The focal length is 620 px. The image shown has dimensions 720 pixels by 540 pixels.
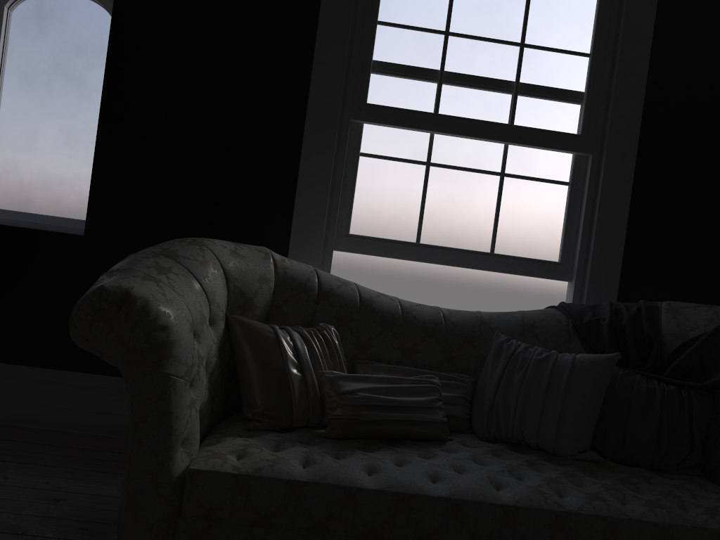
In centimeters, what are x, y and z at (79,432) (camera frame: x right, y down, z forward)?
(-154, 82, 342)

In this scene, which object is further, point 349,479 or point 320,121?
point 320,121

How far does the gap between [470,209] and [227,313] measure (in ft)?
5.39

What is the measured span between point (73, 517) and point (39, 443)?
0.96m

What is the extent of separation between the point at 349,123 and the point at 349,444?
1857 millimetres

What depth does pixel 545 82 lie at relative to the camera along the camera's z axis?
349 centimetres

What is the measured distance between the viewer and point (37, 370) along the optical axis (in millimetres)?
3431

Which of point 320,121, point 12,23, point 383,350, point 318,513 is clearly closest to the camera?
point 318,513

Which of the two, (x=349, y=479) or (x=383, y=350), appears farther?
(x=383, y=350)

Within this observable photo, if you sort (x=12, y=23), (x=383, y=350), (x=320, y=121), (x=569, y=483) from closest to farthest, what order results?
(x=569, y=483) → (x=383, y=350) → (x=320, y=121) → (x=12, y=23)

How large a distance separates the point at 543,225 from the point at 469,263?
488 mm

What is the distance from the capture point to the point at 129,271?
2.04m

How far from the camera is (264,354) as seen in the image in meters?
2.39

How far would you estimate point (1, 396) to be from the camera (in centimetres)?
341

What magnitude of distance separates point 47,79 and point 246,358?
2482mm

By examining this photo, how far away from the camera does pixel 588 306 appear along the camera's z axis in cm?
302

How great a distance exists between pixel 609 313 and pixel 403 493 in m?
1.51

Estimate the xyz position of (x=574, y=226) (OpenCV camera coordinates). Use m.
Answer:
(1.22, -0.32, 3.54)

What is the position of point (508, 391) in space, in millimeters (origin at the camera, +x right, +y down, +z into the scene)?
(621, 459, 2615)

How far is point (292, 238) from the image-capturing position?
133 inches

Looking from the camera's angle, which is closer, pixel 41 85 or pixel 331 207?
pixel 331 207

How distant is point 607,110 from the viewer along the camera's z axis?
11.5 feet

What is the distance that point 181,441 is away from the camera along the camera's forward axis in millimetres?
1915
